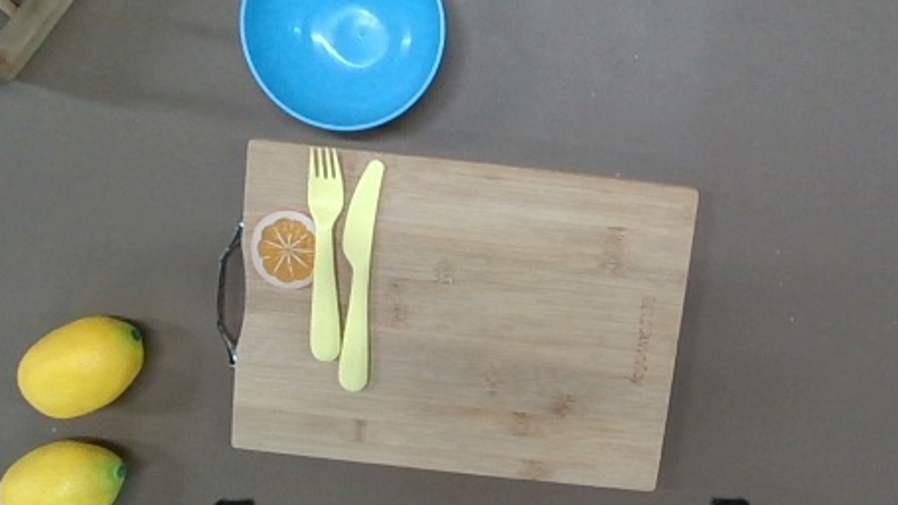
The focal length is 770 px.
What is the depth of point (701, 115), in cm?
56.4
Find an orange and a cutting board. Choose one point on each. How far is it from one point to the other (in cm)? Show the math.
Orange: pixel (283, 239), depth ~ 55.7 cm
Cutting board: pixel (529, 287), depth ~ 56.7 cm
Gap across the image ~ 18.3 cm
Depth gap = 56.7 - 55.7 = 1.0 cm
Total distance = sqrt(gap across the image**2 + depth gap**2) = sqrt(18.3**2 + 1.0**2) = 18.3 cm
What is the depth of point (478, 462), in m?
0.586
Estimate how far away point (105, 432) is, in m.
0.594
